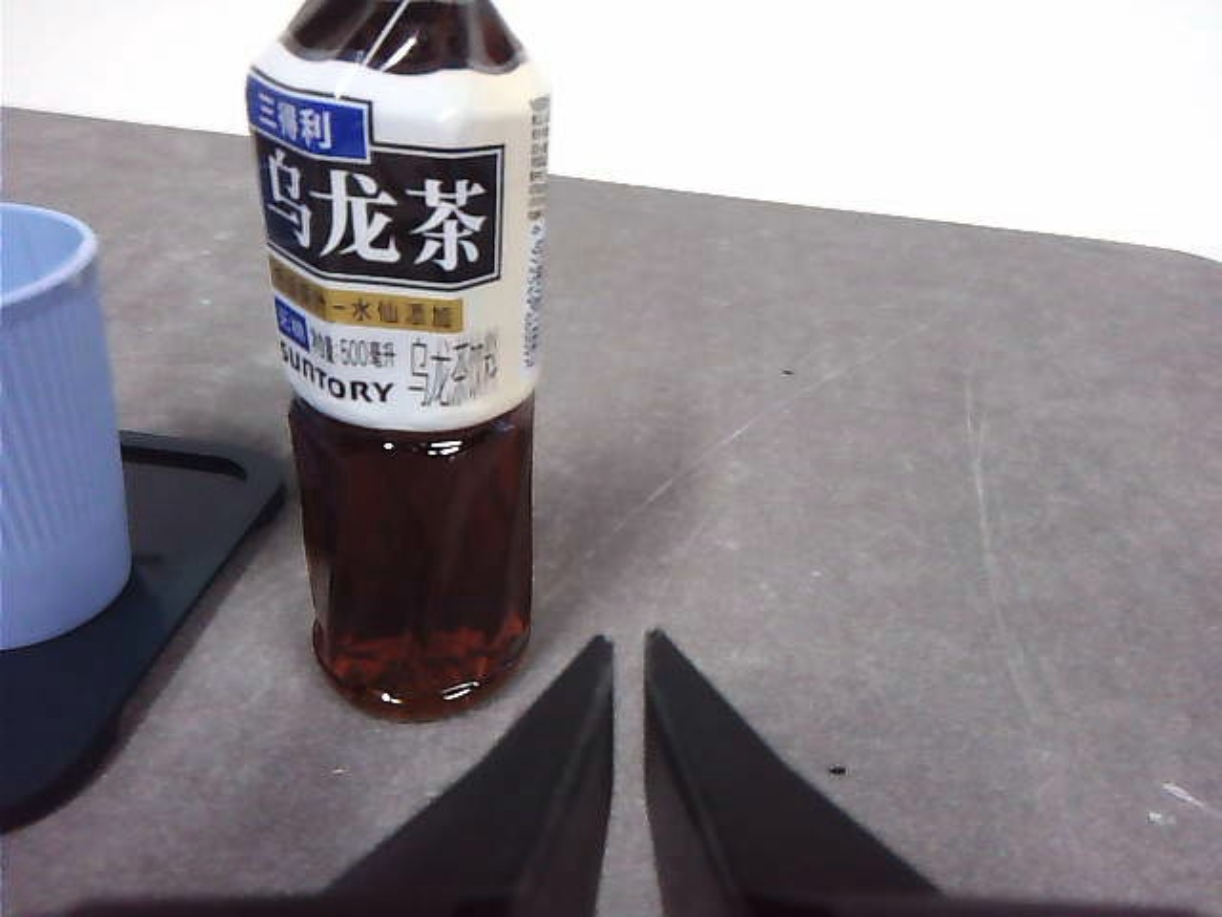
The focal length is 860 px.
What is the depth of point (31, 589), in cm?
23.4
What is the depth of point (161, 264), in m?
0.466
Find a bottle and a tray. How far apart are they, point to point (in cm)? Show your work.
Bottle: at (396, 109), depth ~ 15.3 cm
Tray: at (197, 495), depth ~ 30.8 cm
Gap across the image ~ 13.5 cm
Depth gap = 30.8 - 15.3 = 15.5 cm
Straight-line distance = sqrt(gap across the image**2 + depth gap**2) = sqrt(13.5**2 + 15.5**2) = 20.6 cm
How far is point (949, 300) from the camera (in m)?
0.539
